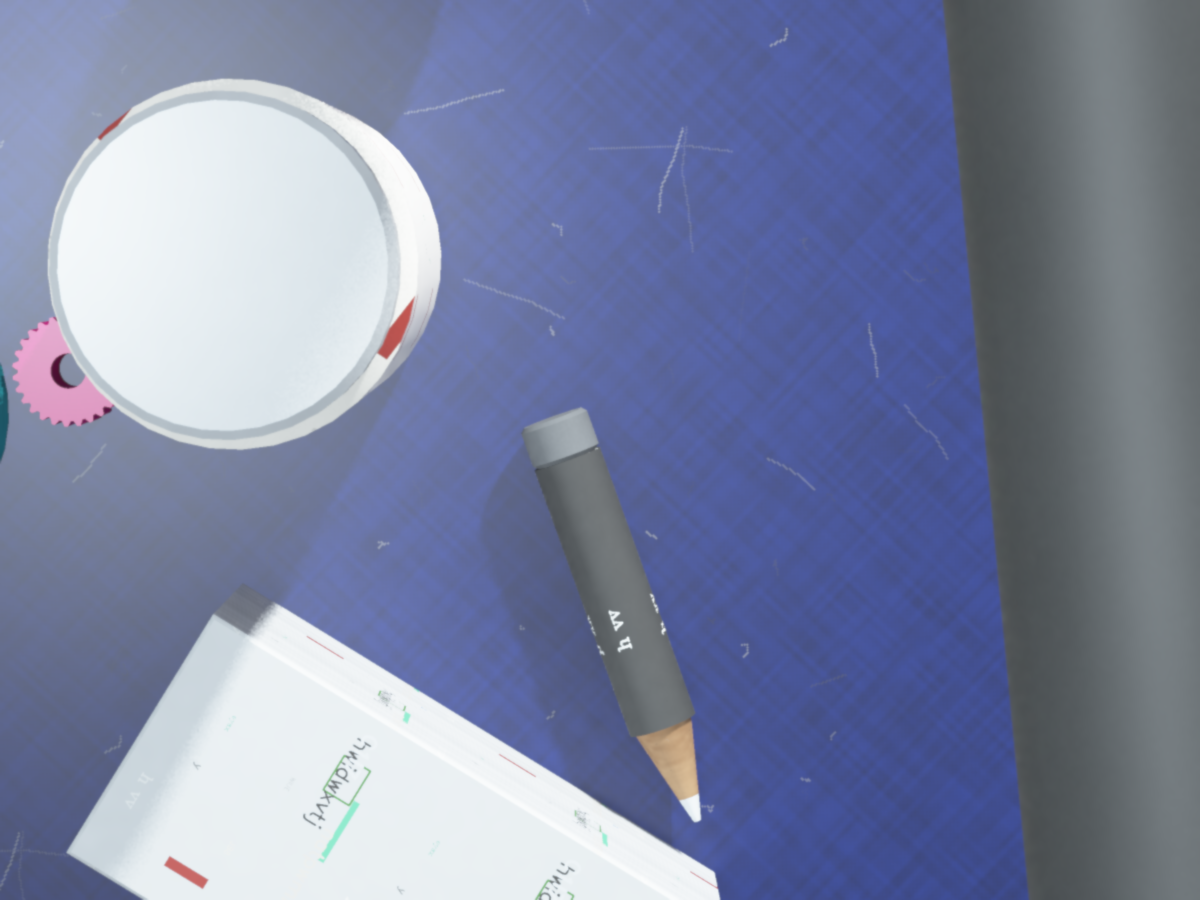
**Question:** How far back from pixel (x=961, y=125) is the marker at (x=616, y=595) along the optical axis? [m] Tell me briefly.
**Answer:** by 0.387 m

**Question:** How far back from pixel (x=1102, y=821) is pixel (x=233, y=651) along the optical axis? [m] Tell me briefly.
**Answer:** by 0.351 m

**Question:** How far back from pixel (x=346, y=254) is pixel (x=641, y=579) along the optical axis? [m] Tell me briefly.
**Answer:** by 0.134 m

**Question:** How far back from pixel (x=256, y=239) is pixel (x=333, y=462) along the optical axis? [m] Tell me briefly.
**Answer:** by 0.145 m

